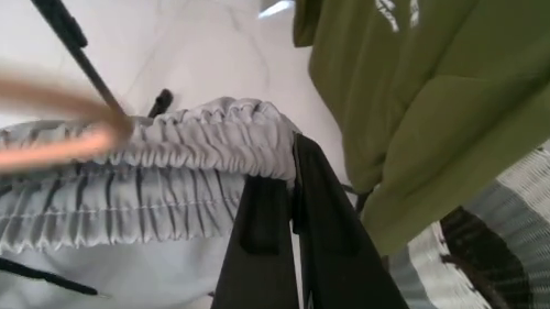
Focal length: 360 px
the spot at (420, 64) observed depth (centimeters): 37
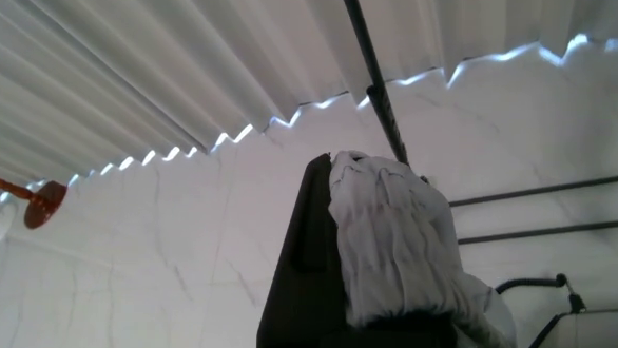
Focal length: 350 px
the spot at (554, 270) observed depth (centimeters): 104
